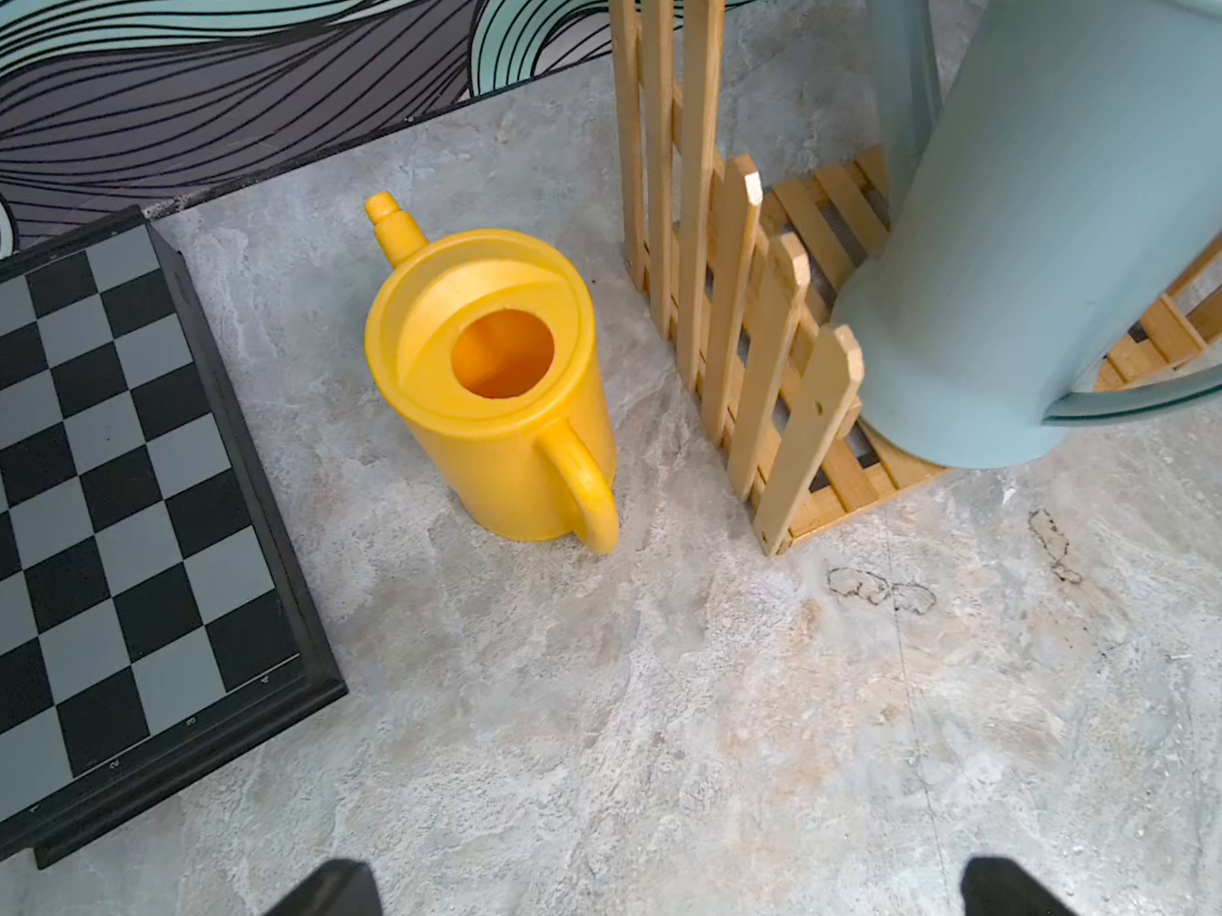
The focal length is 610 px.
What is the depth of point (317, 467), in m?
0.36
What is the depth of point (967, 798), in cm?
30.6
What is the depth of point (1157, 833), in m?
0.30
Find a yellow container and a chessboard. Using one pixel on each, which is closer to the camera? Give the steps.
Yellow container: pixel (479, 341), depth ≈ 26.0 cm
Chessboard: pixel (128, 640), depth ≈ 29.4 cm
Comparison: 26.0 < 29.4
Closer: yellow container
